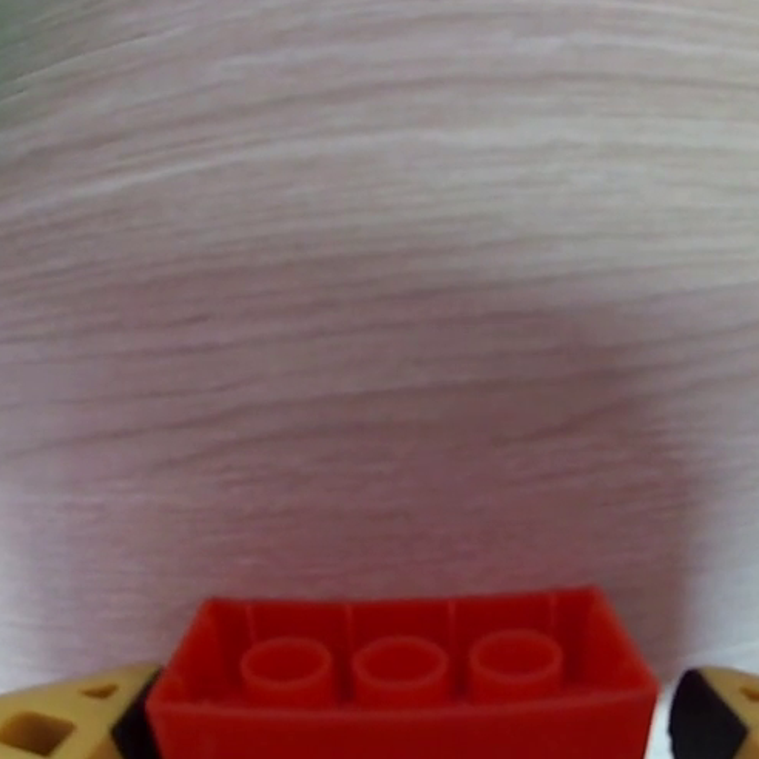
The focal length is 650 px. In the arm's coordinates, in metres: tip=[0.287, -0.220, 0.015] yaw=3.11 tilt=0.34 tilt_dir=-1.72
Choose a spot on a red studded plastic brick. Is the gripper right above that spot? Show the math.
Red studded plastic brick: at (458, 710)
Going straight down, the gripper lands at: (439, 706)
Gap right in the image ≈ 0.001 m
Gap up in the image ≈ 0.015 m
Image right, in the arm's axes = (cos(yaw), sin(yaw)) = (cos(3.11), sin(3.11)) = (-1.000, 0.032)
Image up, in the arm's axes = (-sin(yaw), cos(yaw)) = (-0.032, -1.000)
Move = gap right × image right + gap up × image up = 0.001 × (-1.000, 0.032) + 0.015 × (-0.032, -1.000) = (-0.001, -0.015) m
New position = tip + move = (0.287, -0.220) + (-0.001, -0.015) = (0.286, -0.235) m
Length of the move = √((-0.001)² + (-0.015)²) = 0.015 m
Lined up (within 0.02 m)? 0.015 < 0.02, so yes
